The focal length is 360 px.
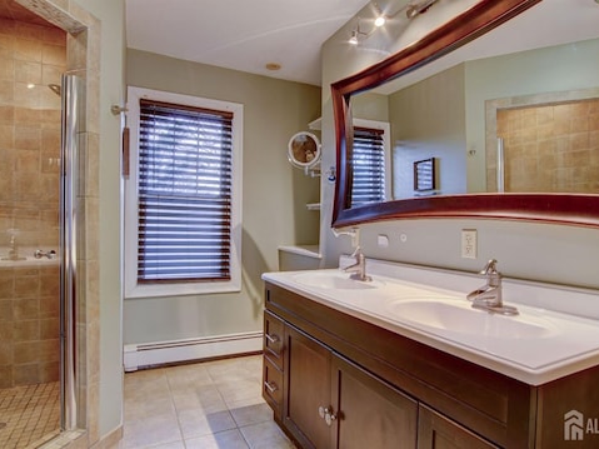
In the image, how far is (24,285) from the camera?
2402 mm

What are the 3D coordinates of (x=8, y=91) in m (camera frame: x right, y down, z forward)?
(-1.91, -0.87, 2.34)

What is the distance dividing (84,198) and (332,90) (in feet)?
5.31

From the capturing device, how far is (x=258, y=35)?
263cm

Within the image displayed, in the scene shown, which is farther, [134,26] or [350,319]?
[134,26]

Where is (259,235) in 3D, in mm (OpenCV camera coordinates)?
(-370, 104, 3329)

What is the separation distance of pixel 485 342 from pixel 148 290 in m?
2.64

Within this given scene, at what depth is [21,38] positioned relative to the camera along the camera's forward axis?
2423 millimetres

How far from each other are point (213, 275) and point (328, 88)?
6.01 ft

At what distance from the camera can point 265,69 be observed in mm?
3195

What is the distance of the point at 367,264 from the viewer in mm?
2146

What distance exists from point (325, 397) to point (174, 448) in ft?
3.19

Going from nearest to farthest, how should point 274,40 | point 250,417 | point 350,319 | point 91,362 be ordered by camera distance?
point 350,319
point 91,362
point 250,417
point 274,40

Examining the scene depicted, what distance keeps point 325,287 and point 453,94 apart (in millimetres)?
1094

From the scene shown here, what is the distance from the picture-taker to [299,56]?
2.95m

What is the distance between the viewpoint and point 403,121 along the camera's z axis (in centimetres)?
191

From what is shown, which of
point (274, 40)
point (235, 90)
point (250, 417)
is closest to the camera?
point (250, 417)

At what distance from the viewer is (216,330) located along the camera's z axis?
3.16m

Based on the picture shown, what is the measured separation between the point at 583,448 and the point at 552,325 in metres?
0.34

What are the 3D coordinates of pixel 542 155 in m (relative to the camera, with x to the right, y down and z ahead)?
(0.87, -0.25, 1.31)

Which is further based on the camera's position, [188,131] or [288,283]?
[188,131]

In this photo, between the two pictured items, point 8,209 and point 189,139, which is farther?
point 189,139

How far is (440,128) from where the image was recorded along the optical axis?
1701 millimetres
